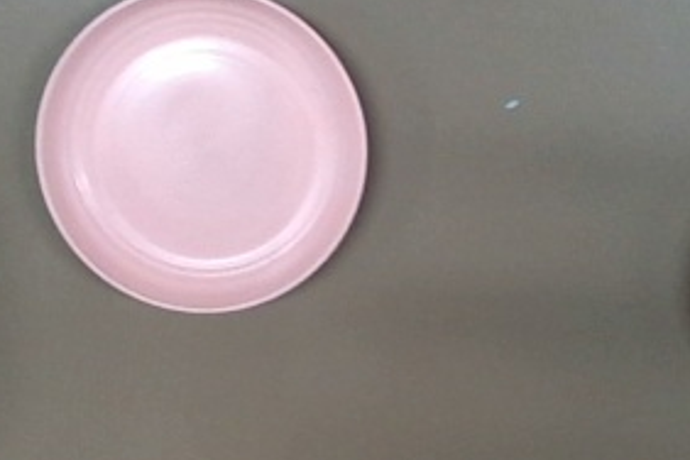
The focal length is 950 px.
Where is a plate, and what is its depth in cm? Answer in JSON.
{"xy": [199, 138], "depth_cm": 59.0}
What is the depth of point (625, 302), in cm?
60.4
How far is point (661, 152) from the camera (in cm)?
58.3
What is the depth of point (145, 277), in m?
0.597
